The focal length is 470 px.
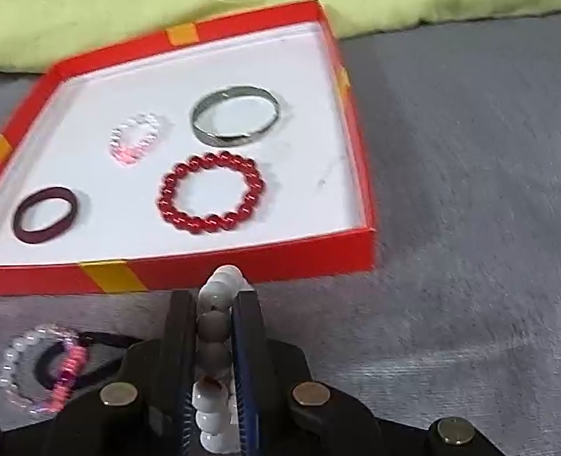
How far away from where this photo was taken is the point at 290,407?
0.246 ft

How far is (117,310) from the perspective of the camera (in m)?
0.225

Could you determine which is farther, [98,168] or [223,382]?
[98,168]

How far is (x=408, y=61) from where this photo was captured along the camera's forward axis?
0.347 m

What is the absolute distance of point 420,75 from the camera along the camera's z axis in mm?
329

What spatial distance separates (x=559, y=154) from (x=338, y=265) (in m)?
0.163

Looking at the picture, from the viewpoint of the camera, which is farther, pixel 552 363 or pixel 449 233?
pixel 449 233

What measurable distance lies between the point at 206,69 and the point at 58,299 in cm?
23.1

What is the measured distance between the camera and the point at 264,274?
0.219 m

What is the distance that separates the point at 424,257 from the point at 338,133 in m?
0.106

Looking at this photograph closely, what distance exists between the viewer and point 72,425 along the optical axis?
0.207ft

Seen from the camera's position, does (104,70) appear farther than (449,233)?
Yes

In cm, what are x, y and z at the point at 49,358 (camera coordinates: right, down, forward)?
(-11.1, 6.7, 20.6)

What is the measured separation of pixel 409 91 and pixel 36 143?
30.3cm

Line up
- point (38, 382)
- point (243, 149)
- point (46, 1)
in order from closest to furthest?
point (38, 382), point (243, 149), point (46, 1)

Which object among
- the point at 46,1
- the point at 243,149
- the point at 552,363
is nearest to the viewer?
the point at 552,363

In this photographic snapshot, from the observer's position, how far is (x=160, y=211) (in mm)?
258

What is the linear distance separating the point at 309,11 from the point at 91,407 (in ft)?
1.253

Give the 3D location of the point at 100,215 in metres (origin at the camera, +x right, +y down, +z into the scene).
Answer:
(-0.110, -0.007, 0.271)

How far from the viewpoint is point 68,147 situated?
0.333m

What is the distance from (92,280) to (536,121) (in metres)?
0.289

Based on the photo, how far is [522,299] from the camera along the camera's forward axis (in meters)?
0.193

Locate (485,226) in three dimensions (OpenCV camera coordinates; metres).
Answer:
(0.106, 0.001, 0.224)
